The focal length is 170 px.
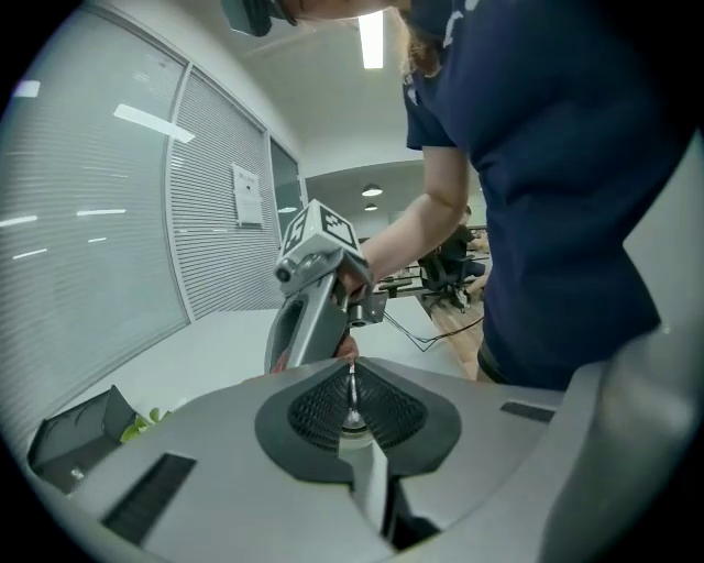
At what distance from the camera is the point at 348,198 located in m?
2.879

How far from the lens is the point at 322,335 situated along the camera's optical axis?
0.121m

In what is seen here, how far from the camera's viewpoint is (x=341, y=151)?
234.6 cm

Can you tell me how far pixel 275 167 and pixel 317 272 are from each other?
2170mm

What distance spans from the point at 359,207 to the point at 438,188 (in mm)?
2906

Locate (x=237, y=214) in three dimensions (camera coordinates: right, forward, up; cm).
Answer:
(-83.1, 103.8, 47.1)

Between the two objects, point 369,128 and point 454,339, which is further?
point 369,128

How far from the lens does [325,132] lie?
90.17 inches

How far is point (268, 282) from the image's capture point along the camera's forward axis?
1.373 m

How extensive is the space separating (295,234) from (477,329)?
185.5 cm

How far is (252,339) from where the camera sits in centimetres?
43.9

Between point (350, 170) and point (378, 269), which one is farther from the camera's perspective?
point (350, 170)

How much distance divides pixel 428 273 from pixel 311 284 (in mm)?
1927

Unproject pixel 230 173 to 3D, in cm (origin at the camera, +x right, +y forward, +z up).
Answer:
(-88.6, 94.5, 78.4)

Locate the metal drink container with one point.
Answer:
(353, 416)

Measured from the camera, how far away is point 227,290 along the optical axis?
35.80 inches

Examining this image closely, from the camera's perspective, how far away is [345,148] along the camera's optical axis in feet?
7.661

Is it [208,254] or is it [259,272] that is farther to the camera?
[259,272]
